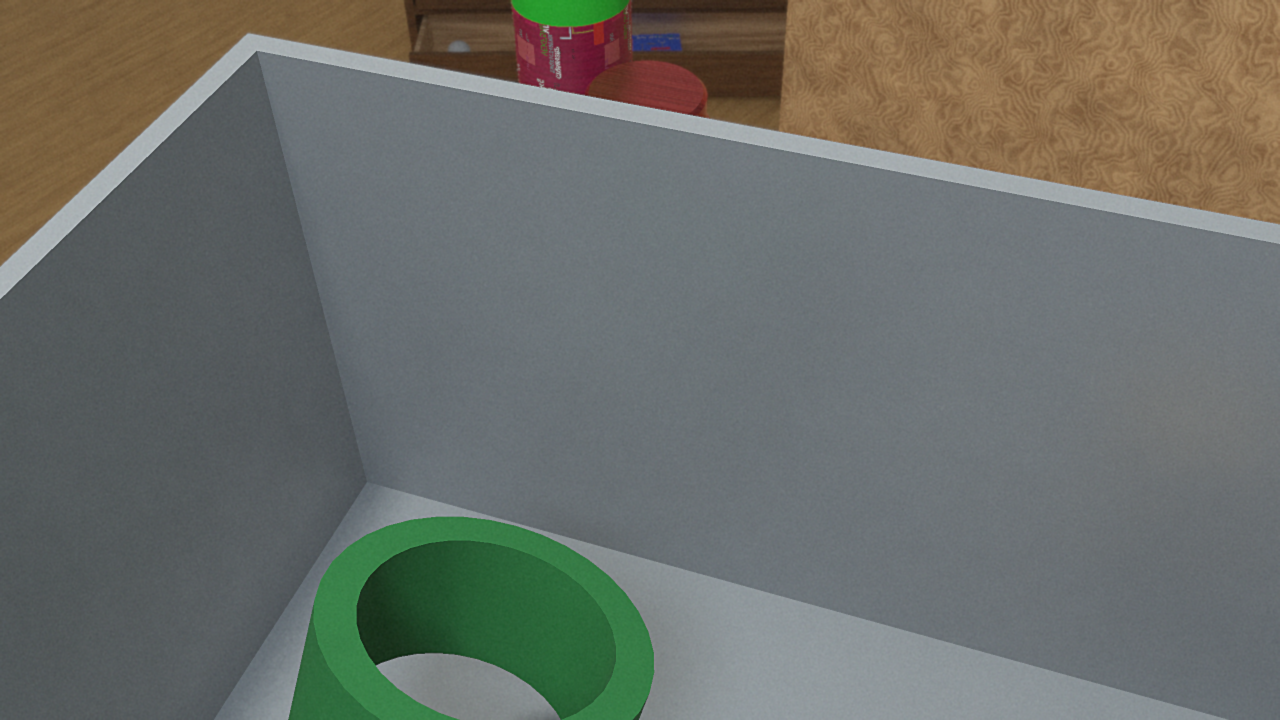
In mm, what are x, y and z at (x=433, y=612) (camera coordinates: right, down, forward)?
(-66, 81, 417)

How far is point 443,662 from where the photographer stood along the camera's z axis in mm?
509

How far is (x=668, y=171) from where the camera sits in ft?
1.305

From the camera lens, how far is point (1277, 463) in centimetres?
39.5

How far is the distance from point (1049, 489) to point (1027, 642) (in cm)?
8.8

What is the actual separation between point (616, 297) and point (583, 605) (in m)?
0.106

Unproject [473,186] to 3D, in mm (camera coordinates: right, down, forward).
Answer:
(-55, -57, 430)

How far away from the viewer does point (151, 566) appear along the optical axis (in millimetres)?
430

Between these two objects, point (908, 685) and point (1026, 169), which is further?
point (1026, 169)

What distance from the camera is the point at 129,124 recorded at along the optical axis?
2154 millimetres

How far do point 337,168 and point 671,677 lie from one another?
0.228 metres

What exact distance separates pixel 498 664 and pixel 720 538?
0.120 meters

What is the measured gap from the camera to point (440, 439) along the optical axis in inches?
21.01

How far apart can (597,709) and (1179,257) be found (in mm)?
203

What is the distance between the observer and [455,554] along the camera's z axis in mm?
406

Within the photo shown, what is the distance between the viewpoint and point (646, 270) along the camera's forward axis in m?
0.429

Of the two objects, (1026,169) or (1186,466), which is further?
(1026,169)

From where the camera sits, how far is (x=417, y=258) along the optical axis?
0.463 m

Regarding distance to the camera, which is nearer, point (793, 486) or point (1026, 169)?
point (793, 486)

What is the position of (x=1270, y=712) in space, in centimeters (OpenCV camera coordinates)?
(23.0, 12.8, 47.5)

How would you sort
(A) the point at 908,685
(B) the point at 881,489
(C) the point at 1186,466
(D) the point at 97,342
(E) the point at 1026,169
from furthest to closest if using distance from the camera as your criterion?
1. (E) the point at 1026,169
2. (A) the point at 908,685
3. (B) the point at 881,489
4. (C) the point at 1186,466
5. (D) the point at 97,342

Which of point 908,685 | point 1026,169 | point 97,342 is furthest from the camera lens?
point 1026,169

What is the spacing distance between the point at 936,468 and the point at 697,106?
0.769 ft
